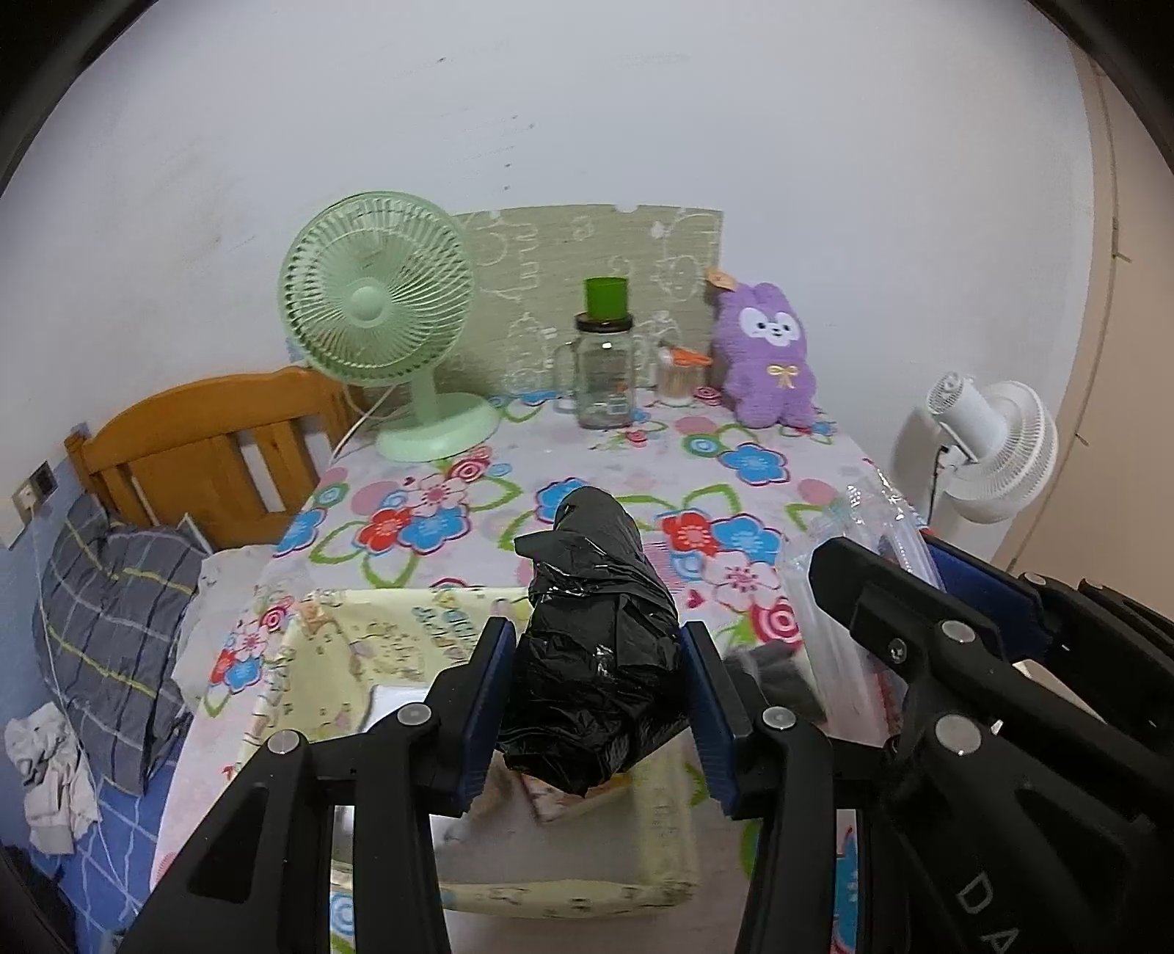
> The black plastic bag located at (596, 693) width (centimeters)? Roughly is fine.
4
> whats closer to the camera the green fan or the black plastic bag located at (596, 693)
black plastic bag
